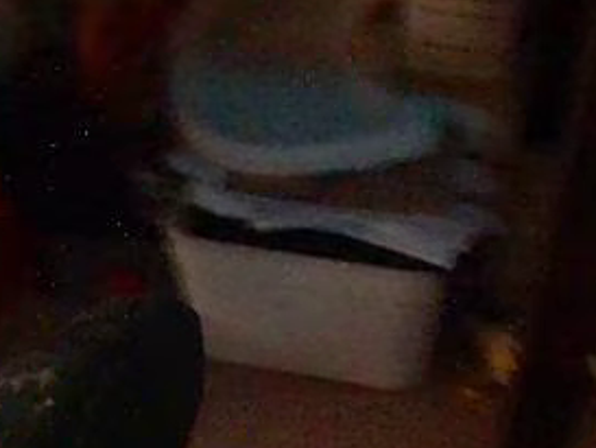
Of pixel (x=400, y=195) and pixel (x=241, y=20), nearest the camera position is pixel (x=400, y=195).
The depth of pixel (x=479, y=5) is 93.5 cm.
Measured from the camera, pixel (x=404, y=328) is 90.5 cm away.
The camera is separated from pixel (x=380, y=346) by 93.0 cm.
From the viewpoint of this photo, pixel (x=363, y=425) is 93.9 cm away.
Measured point to point, pixel (x=380, y=346) and pixel (x=479, y=5) are 37.1 cm apart.
The distance from pixel (x=363, y=425) to pixel (x=346, y=86) is 36.2 cm.
